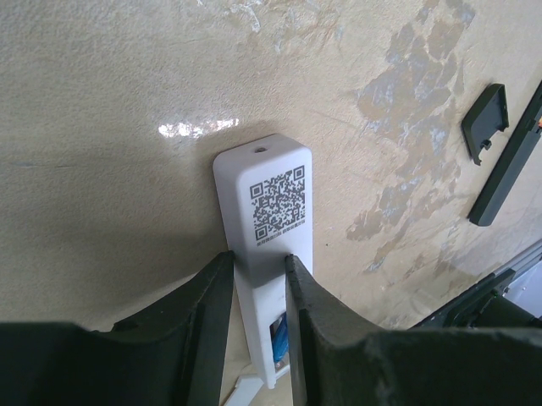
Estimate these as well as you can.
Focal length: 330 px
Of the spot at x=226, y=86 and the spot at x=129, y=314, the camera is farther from the spot at x=129, y=314.
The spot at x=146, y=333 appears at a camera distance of six centimetres.
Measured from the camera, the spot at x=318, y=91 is fourteen centimetres away.
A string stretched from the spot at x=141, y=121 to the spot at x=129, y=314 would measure eight centimetres.
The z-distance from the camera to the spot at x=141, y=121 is ten centimetres.
